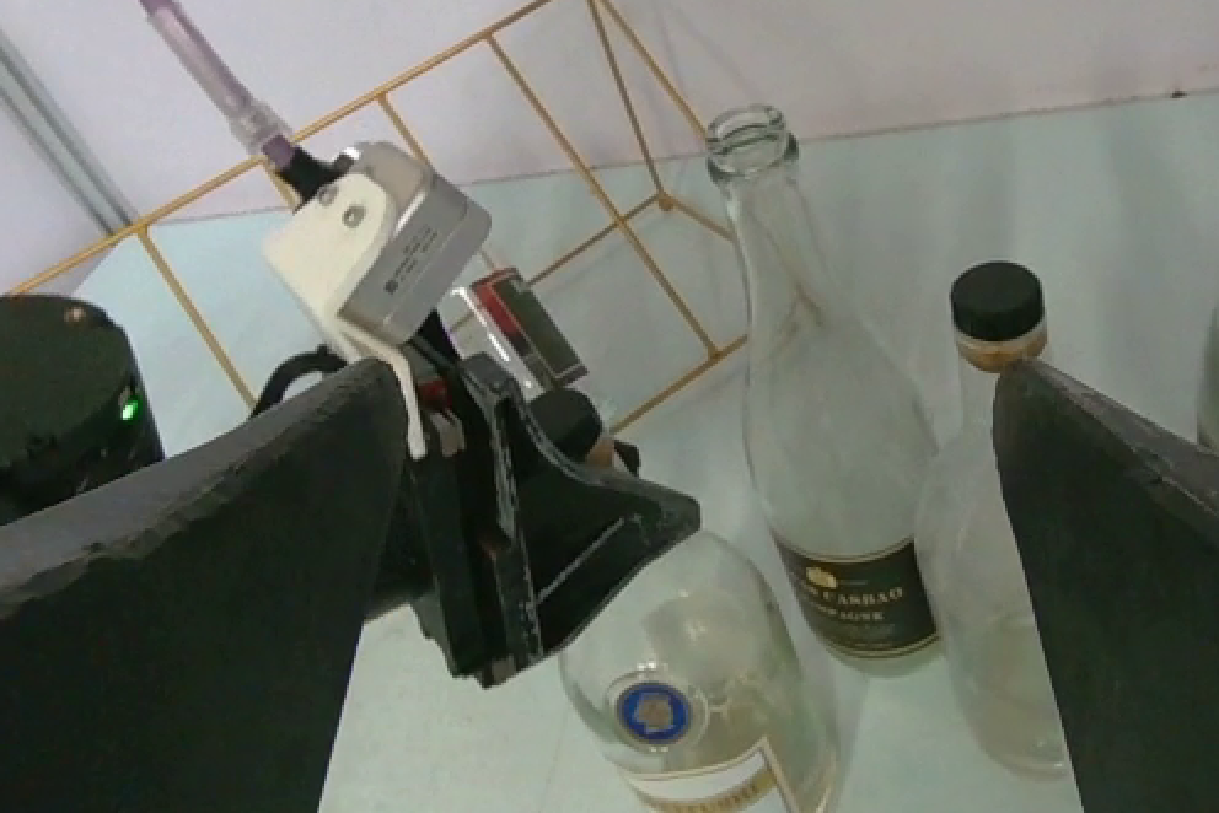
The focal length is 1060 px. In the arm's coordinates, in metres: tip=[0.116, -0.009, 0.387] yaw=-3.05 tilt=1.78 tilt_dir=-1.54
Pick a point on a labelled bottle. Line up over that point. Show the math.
Labelled bottle: at (996, 295)
Spot straight below the gripper: below the image
Gap right in the image ≈ 0.060 m
Gap up in the image ≈ 0.148 m
Image right, in the arm's axes = (cos(yaw), sin(yaw)) = (cos(-3.05), sin(-3.05)) = (-0.996, -0.091)
Image up, in the arm's axes = (-sin(yaw), cos(yaw)) = (0.091, -0.996)
Move = gap right × image right + gap up × image up = 0.060 × (-0.996, -0.091) + 0.148 × (0.091, -0.996) = (-0.046, -0.153) m
Target = tip + move = (0.116, -0.009) + (-0.046, -0.153) = (0.070, -0.162) m
Distance to move = √((-0.046)² + (-0.153)²) = 0.160 m
Lined up already (within 0.02 m)? 0.160 ≥ 0.02, so no
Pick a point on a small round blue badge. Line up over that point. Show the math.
Small round blue badge: at (654, 713)
Spot straight below the gripper: below the image
Gap right in the image ≈ -0.090 m
Gap up in the image ≈ 0.096 m
Image right, in the arm's axes = (cos(yaw), sin(yaw)) = (cos(-3.05), sin(-3.05)) = (-0.996, -0.091)
Image up, in the arm's axes = (-sin(yaw), cos(yaw)) = (0.091, -0.996)
Move = gap right × image right + gap up × image up = -0.090 × (-0.996, -0.091) + 0.096 × (0.091, -0.996) = (0.098, -0.087) m
Target = tip + move = (0.116, -0.009) + (0.098, -0.087) = (0.214, -0.096) m
Distance to move = √(0.098² + (-0.087)²) = 0.131 m
Lined up already (within 0.02 m)? 0.131 ≥ 0.02, so no
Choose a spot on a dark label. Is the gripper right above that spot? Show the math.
Dark label: at (858, 595)
Spot straight below the gripper: below the image
Gap right in the image ≈ -0.016 m
Gap up in the image ≈ 0.166 m
Image right, in the arm's axes = (cos(yaw), sin(yaw)) = (cos(-3.05), sin(-3.05)) = (-0.996, -0.091)
Image up, in the arm's axes = (-sin(yaw), cos(yaw)) = (0.091, -0.996)
Move = gap right × image right + gap up × image up = -0.016 × (-0.996, -0.091) + 0.166 × (0.091, -0.996) = (0.031, -0.164) m
Target = tip + move = (0.116, -0.009) + (0.031, -0.164) = (0.147, -0.173) m
Distance to move = √(0.031² + (-0.164)²) = 0.167 m
Lined up (within 0.02 m)? 0.167 ≥ 0.02, so no
